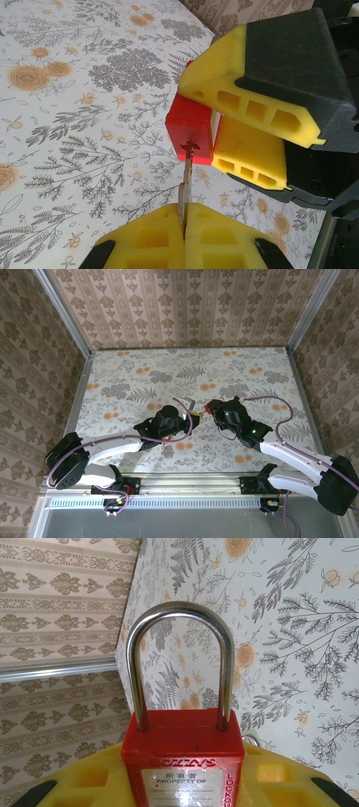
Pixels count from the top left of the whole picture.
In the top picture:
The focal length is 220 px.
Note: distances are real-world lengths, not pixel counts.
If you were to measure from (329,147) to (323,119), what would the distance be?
0.015 meters

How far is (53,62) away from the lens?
31.9 cm

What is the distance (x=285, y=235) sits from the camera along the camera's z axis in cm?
31.4

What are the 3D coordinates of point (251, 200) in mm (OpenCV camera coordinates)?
(105, 98, 325)

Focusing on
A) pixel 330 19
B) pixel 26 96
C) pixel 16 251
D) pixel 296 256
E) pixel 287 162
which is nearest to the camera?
pixel 330 19

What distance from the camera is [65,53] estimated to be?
33.9cm

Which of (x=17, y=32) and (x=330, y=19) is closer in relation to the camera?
(x=330, y=19)

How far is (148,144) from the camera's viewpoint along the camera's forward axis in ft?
1.006

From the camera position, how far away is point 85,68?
0.337 meters

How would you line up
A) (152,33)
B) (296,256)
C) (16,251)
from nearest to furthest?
(16,251)
(296,256)
(152,33)

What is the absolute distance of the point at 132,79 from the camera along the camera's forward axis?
0.367 metres

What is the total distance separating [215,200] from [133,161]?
0.405 feet

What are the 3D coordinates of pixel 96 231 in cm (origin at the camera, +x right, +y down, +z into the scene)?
(-8.6, 9.8, 21.9)

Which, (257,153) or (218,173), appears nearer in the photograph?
(257,153)

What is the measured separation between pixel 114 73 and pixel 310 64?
33.2cm

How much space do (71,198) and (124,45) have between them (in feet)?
0.986

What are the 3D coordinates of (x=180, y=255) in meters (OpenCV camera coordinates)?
(0.000, 0.032, 0.057)

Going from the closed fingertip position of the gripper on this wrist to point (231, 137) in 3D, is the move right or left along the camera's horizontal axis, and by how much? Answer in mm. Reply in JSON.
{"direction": "right", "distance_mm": 28}

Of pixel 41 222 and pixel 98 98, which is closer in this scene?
pixel 41 222

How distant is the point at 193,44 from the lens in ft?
1.713

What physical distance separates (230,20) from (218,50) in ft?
2.014

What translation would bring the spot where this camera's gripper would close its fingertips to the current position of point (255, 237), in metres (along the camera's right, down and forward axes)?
(0.020, -0.004, -0.029)

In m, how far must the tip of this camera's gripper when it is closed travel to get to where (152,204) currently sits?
0.176

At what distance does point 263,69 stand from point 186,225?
6.0cm

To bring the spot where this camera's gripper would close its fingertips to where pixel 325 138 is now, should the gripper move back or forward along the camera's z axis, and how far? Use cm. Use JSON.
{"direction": "back", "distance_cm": 1.7}

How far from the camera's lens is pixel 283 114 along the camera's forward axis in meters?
0.084

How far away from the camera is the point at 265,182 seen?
12.4cm
